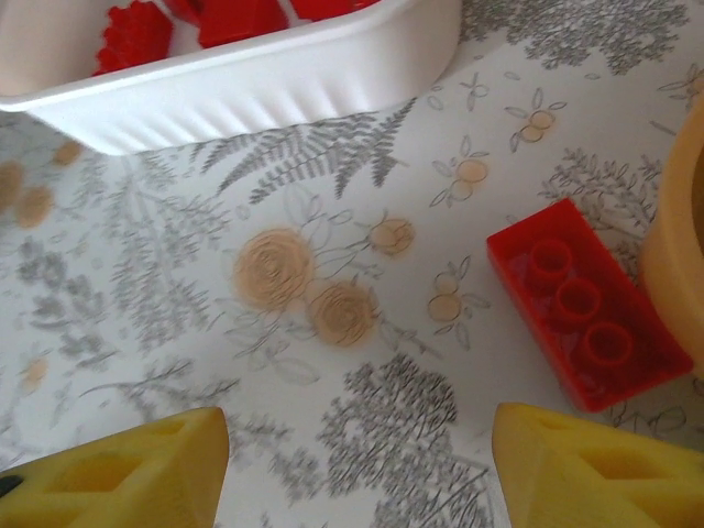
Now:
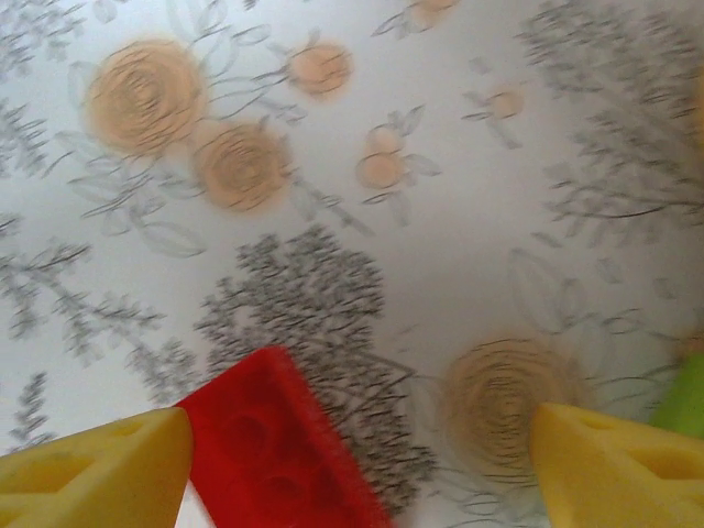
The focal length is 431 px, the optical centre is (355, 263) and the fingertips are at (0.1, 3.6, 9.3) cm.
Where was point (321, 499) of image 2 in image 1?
out of view
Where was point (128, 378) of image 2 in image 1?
[270, 481]
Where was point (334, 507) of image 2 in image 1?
out of view
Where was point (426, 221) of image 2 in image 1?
[483, 345]
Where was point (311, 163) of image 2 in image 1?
[393, 306]
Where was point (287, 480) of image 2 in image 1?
out of view
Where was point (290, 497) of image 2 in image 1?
out of view
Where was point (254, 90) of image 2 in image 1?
[347, 256]
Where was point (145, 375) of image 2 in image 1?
[282, 477]
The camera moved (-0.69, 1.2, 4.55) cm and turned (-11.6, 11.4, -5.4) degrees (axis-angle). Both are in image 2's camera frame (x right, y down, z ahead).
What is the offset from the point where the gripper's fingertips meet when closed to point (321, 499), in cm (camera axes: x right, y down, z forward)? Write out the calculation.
In image 1: out of view, so can't triangulate
Estimated depth ≈ 9.6 cm
Right of the camera = (x - centre x) × depth / focal length = (321 - 355) × 9.6 / 431 = -0.8 cm
Down from the camera = (y - centre y) × depth / focal length = (499 - 263) × 9.6 / 431 = 5.3 cm
From the fingertips = (right, down, depth) - fingertips = (-0.8, 5.3, 9.6) - (0.1, 3.6, 9.3) = (-0.9, 1.7, 0.3) cm
Between the fingers? maybe
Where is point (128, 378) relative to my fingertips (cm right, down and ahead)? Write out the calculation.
In image 1: (270, 481)
Lens distortion: small
Without the rotation = (270, 481) rotated by (11.6, -11.4, 5.4) degrees = (170, 378)
Shift in x = 170 - 128 = 42 px
Pixels from centre = 170 - 355 = -185 px
Depth = (focal length × move right - pixels from centre × move ahead) / shift = (431 × (-0.69) - (-185) × 4.55) / 42 = (-297.39 - (-841.75)) / 42 = 544.36 / 42 = 13.0 cm
Right of the camera = (x - centre x) × depth / focal length = (128 - 355) × 13.0 / 431 = -6.8 cm
Down from the camera = (y - centre y) × depth / focal length = (378 - 263) × 13.0 / 431 = 3.5 cm
From the fingertips = (right, down, depth) - fingertips = (-6.8, 3.5, 13.0) - (0.1, 3.6, 9.3) = (-6.9, -0.1, 3.7) cm
Between the fingers? no
